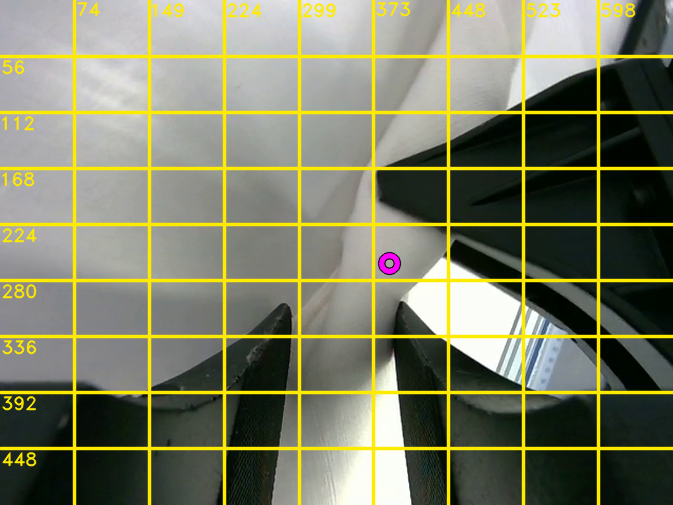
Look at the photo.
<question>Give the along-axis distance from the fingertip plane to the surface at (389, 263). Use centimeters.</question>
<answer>1.3 centimetres</answer>
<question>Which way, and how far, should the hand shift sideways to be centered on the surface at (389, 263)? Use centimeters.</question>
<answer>right: 1.9 centimetres</answer>
